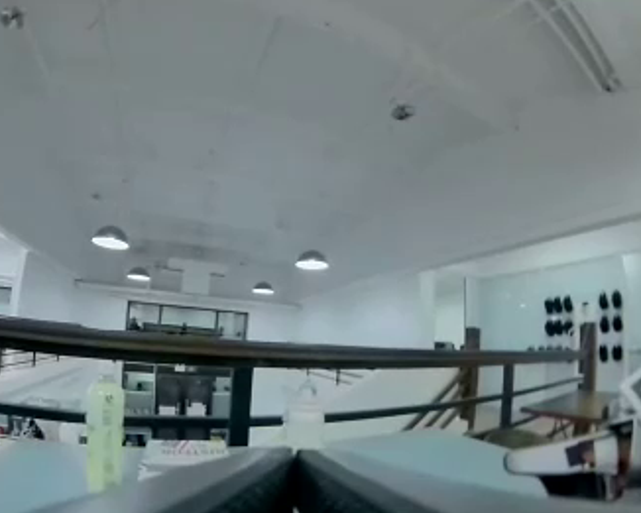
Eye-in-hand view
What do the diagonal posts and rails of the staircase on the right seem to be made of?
Brown wood, it seems

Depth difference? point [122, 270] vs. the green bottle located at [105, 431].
5.94 m

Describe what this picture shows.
A wide-angle view looks up across a bright white room with a high ceiling, hanging dome lamps, dark railings, a bottle of yellow-green liquid and dark gripper parts at the bottom.

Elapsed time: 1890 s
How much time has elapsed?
The elapsed time is 1890 s.

